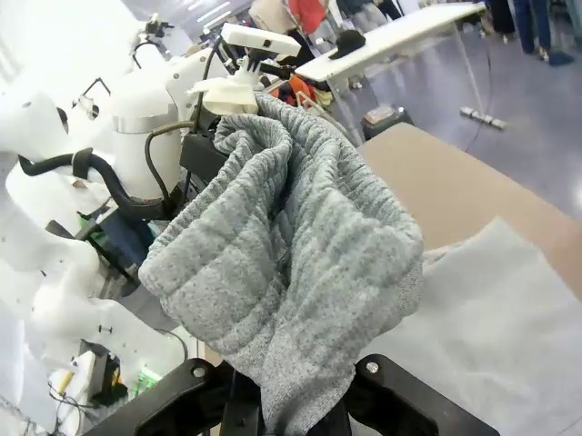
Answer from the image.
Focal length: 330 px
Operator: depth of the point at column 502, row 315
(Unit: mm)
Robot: Roughly 316 mm from the viewpoint.
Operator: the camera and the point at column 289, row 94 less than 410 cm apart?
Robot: yep
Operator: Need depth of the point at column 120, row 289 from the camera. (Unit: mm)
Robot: Estimated at 2924 mm.
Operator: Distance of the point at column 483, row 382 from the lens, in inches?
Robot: About 10.8 in from the camera.
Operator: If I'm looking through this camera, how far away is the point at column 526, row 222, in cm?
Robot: Around 37.7 cm.
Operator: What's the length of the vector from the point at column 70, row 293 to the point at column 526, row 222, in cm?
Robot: Around 78.5 cm, point to point.
